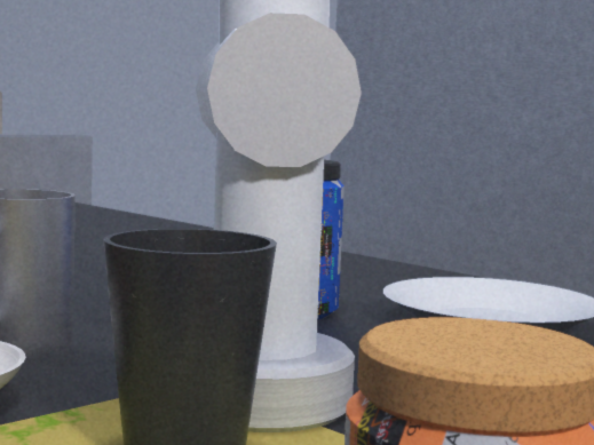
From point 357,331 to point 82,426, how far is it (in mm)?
294

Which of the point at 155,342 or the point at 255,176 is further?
the point at 255,176

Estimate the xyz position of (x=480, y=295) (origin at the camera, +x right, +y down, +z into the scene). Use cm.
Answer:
(16.6, 6.6, 85.9)

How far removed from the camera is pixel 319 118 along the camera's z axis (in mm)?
502

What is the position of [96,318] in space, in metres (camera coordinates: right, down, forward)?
(-0.161, 0.077, 0.762)

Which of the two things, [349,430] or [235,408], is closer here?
[349,430]

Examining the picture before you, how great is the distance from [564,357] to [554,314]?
23.17 inches

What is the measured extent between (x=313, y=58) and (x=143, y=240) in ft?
0.426

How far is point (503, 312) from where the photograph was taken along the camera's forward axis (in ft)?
2.713

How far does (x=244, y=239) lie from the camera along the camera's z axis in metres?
0.484

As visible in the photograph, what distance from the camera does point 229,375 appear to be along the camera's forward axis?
43.6cm

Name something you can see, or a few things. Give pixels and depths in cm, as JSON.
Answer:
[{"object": "cup", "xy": [187, 346], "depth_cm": 42.4}, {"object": "plate", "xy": [495, 301], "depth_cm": 85.2}, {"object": "jar", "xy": [476, 404], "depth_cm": 22.4}]

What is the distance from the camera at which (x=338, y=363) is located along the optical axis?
532 mm

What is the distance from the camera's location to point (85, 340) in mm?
693

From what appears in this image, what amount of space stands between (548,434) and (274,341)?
30.9 centimetres

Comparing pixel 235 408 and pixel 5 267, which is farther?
pixel 5 267

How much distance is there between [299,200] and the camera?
1.715ft

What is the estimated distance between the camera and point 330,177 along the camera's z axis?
778 mm
